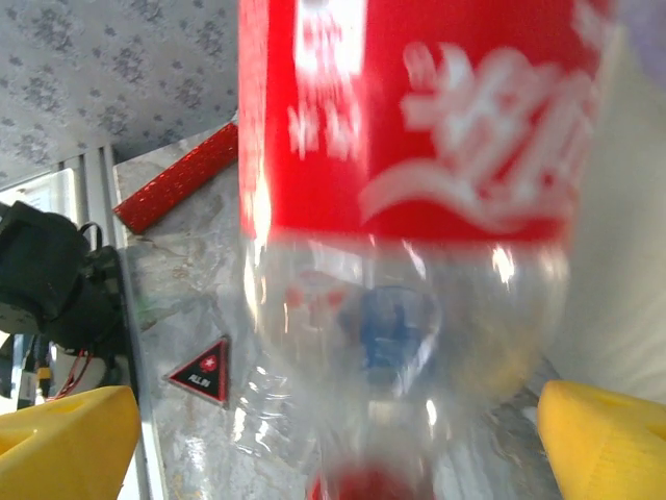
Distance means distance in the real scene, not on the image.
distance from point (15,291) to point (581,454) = 35.2 cm
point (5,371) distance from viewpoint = 40.8 cm
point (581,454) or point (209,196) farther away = point (209,196)
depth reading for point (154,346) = 39.9 cm
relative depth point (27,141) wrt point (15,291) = 26.5 cm
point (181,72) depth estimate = 57.9 cm
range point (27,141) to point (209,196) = 28.3 cm
